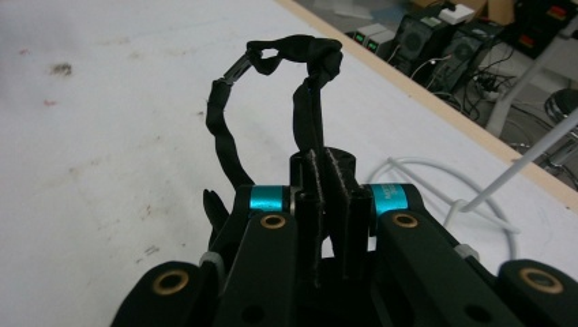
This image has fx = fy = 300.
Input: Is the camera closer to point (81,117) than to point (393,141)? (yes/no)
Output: Yes
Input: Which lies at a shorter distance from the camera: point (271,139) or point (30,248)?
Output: Point (30,248)
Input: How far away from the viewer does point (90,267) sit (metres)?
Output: About 0.190 m
